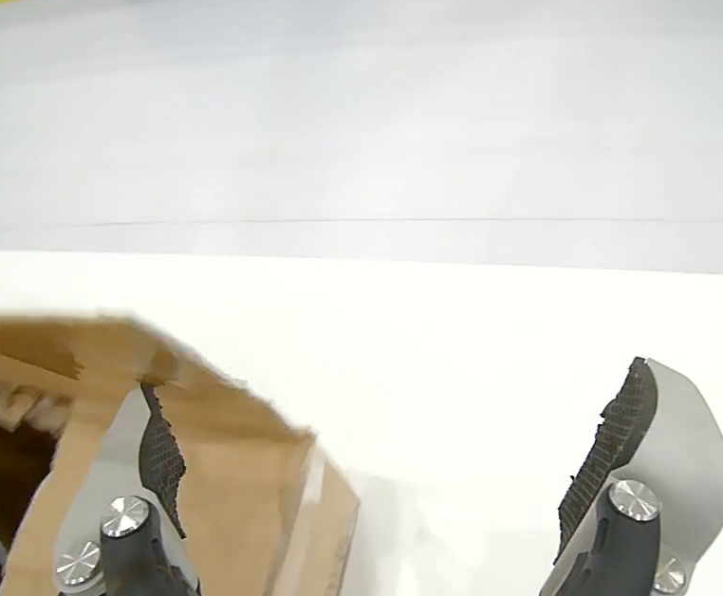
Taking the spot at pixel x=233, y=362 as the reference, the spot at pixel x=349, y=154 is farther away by 4ft.
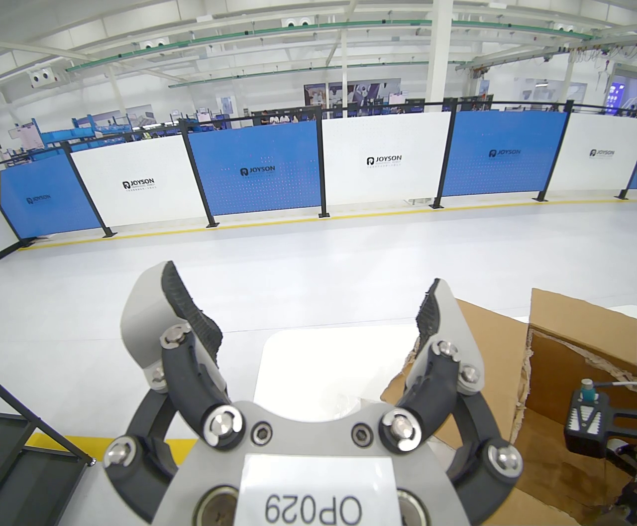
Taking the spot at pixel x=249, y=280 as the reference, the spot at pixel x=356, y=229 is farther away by 2ft.
